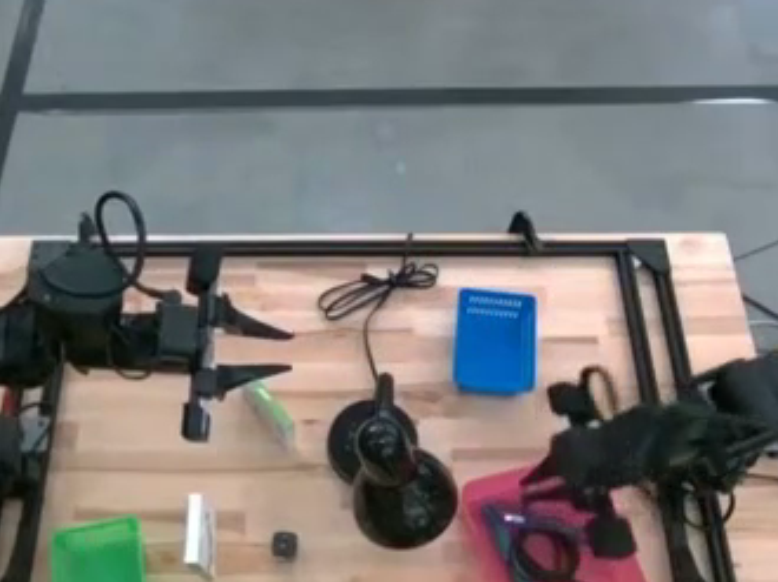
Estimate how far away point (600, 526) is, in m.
0.732
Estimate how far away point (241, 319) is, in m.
0.711
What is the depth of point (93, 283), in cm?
62.8
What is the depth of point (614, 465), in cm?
72.5
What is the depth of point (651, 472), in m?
0.731
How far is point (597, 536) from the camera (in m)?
0.732
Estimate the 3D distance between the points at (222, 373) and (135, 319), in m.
0.097
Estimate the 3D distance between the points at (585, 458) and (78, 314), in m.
0.478
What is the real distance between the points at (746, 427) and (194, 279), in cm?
51.7
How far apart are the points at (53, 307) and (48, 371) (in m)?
0.088
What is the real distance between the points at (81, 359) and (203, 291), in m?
0.131
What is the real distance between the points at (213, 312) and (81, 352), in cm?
12.6
